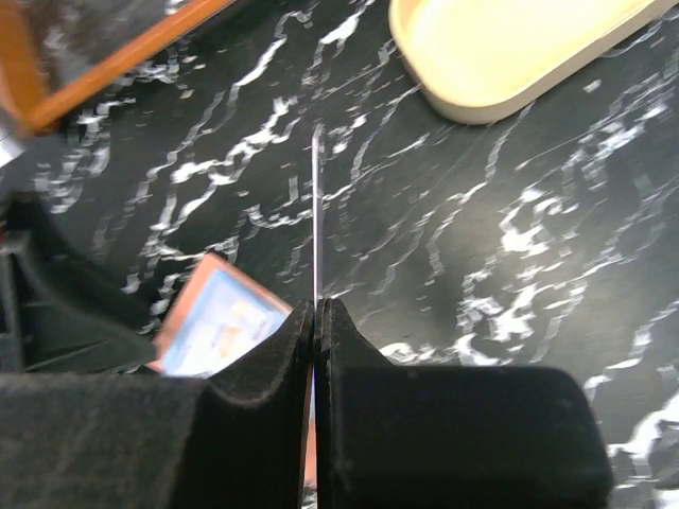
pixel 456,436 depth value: 3 centimetres
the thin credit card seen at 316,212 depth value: 30 centimetres
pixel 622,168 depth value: 25 centimetres
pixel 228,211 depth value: 32 centimetres
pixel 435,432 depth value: 3 centimetres
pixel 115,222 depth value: 35 centimetres
